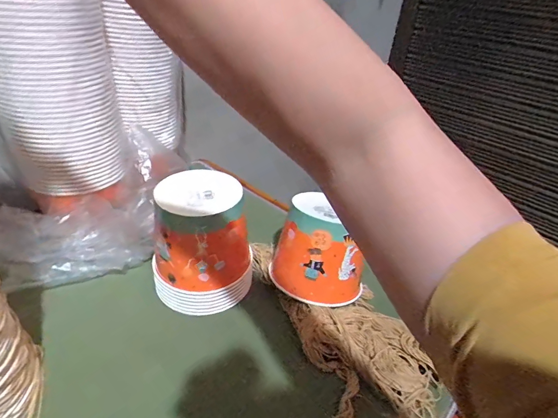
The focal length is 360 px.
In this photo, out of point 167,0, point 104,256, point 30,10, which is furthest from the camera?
point 104,256

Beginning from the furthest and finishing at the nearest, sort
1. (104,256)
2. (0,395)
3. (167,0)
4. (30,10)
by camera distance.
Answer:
(104,256) > (30,10) > (0,395) > (167,0)

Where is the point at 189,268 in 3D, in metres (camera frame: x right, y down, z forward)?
(-0.130, 0.087, 0.526)

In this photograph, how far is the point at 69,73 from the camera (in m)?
0.548

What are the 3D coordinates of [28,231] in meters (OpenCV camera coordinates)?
(-0.392, 0.035, 0.565)

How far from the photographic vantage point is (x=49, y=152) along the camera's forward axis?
1.855 feet

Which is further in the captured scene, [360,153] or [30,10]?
[30,10]

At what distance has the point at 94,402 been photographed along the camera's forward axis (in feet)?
1.553

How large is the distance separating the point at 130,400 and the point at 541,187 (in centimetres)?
52.7

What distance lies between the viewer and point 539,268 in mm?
154

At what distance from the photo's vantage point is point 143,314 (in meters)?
0.564

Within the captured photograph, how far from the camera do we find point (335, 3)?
1.238 meters

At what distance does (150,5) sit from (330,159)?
0.118 meters

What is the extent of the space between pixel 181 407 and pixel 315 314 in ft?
0.724

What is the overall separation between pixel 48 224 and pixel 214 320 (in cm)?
30.7

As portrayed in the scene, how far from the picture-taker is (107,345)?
51.0cm

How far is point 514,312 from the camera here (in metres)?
0.148

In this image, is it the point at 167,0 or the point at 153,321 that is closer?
the point at 167,0

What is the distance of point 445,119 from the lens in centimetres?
32.5

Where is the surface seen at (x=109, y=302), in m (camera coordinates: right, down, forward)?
(-0.269, 0.148, 0.574)

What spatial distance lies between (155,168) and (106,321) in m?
0.252

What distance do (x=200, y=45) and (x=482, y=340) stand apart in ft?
0.621

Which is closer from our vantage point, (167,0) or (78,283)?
(167,0)
